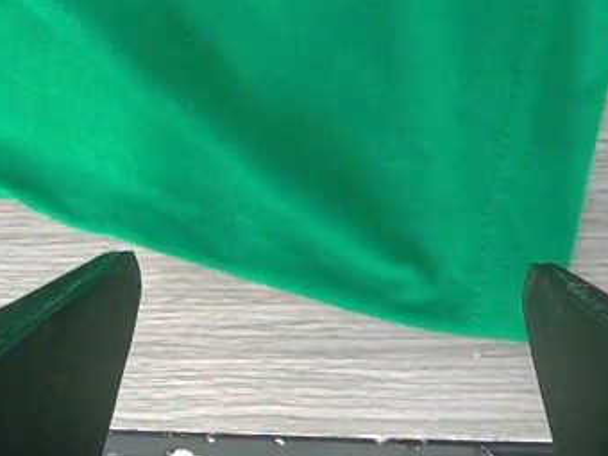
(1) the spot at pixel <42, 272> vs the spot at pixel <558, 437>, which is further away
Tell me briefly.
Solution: The spot at pixel <42, 272> sits farther back.
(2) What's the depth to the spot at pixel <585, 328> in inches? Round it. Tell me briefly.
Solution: Around 4 inches.
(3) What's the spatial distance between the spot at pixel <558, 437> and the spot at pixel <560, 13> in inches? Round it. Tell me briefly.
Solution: Best guess: 3 inches.
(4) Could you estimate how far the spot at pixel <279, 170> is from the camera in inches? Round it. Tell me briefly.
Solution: Close to 7 inches.
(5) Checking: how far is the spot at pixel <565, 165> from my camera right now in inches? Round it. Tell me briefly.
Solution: It's about 6 inches away.
